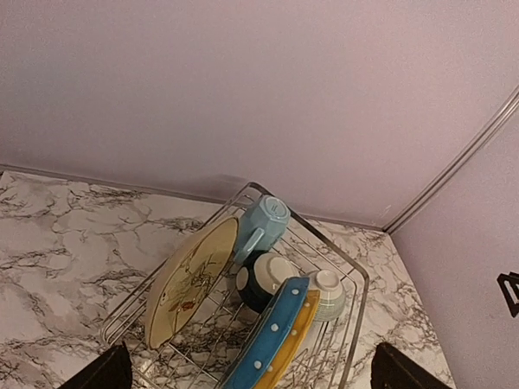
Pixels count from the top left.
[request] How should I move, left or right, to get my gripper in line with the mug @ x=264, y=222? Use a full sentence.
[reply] To bring the tool in line with the mug @ x=264, y=222, nudge it right.
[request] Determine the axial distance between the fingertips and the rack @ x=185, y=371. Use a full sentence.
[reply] Measured along the approach axis, the fingertips are short of the rack @ x=185, y=371 by 18.5 centimetres.
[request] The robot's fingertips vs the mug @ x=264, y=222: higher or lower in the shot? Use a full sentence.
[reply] The robot's fingertips are lower in the shot.
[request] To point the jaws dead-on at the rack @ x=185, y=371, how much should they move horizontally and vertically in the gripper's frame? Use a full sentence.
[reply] Aligning the claw with the rack @ x=185, y=371 in the end effector's frame takes 9.3 centimetres to the left and 28.1 centimetres down.
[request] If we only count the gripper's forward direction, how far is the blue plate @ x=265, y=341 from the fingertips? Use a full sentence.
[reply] To be level with the blue plate @ x=265, y=341, the gripper must still advance 13.6 centimetres.
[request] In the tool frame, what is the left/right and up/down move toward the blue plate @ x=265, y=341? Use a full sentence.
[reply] To center the blue plate @ x=265, y=341 on the tool axis, the gripper moves 1.7 centimetres to the right and 14.7 centimetres down.
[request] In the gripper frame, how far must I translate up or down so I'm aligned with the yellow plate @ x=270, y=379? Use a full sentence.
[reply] The up/down move of the end effector in its own frame that lines it up with the yellow plate @ x=270, y=379 is 17.9 centimetres down.
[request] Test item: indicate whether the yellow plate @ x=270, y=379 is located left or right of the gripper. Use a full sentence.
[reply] Compared with the jaws, the yellow plate @ x=270, y=379 is off to the right.
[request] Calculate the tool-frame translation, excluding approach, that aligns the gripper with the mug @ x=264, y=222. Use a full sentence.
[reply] The in-plane displacement from the gripper axis to the mug @ x=264, y=222 amounts to 2.5 centimetres to the right and 12.7 centimetres down.
